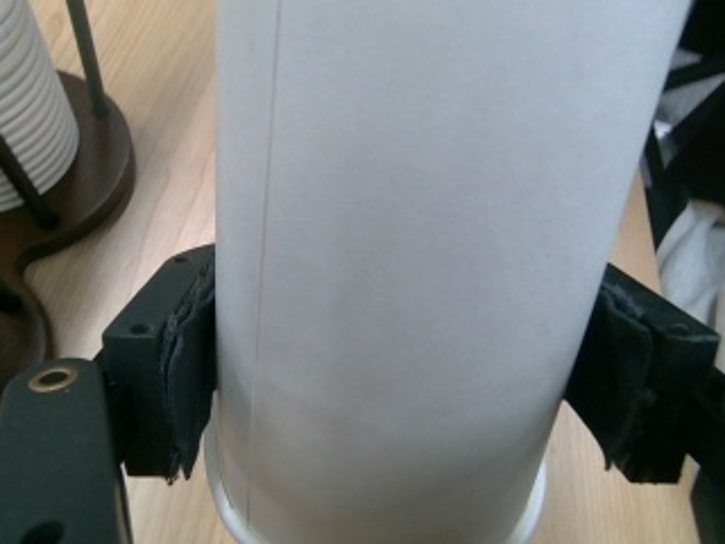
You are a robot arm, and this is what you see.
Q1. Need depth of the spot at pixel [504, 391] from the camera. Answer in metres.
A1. Around 0.069m.

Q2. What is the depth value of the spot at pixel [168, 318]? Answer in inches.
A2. Around 2.8in.

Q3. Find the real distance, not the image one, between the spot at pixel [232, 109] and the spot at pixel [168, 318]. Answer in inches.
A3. Around 1.3in.

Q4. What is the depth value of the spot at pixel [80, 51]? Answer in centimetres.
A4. Around 19.6cm.

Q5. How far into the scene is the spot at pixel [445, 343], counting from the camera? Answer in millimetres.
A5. Around 63mm.

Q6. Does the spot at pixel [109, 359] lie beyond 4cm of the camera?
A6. Yes.

